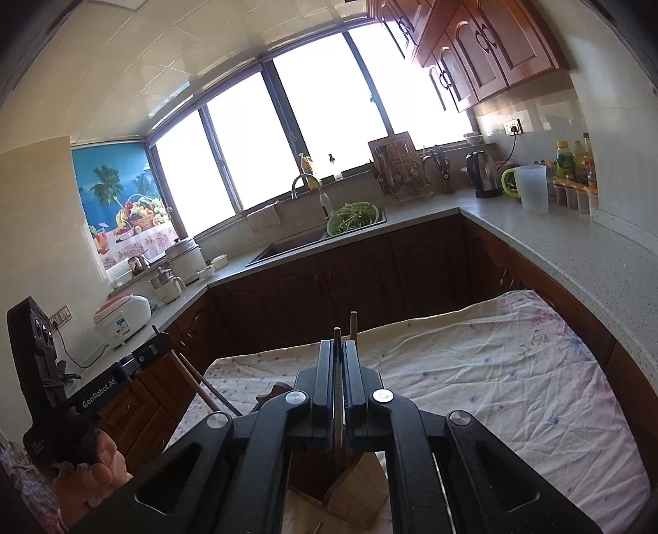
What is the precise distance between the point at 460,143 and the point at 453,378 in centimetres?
167.2

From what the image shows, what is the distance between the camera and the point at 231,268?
4.942 ft

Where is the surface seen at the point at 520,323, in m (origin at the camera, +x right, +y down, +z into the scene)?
(0.332, 0.074, 0.361)

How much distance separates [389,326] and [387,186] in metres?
1.112

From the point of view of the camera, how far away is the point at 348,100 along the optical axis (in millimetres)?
1472

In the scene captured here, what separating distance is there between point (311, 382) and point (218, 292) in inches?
57.65

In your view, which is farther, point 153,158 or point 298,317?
point 153,158

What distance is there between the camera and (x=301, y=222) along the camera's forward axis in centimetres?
169.3

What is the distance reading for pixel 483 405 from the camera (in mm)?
274

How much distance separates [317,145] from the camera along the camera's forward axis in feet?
5.373

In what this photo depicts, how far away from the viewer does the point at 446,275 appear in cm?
115.2

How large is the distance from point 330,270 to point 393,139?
2.831ft

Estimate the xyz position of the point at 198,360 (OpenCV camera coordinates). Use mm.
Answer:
(-723, 418, 1164)

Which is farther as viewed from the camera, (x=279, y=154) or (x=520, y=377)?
(x=279, y=154)

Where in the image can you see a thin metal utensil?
(337,415)

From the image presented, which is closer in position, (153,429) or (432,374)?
(432,374)

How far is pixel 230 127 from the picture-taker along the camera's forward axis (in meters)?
1.658

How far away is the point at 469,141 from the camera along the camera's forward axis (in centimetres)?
134.3
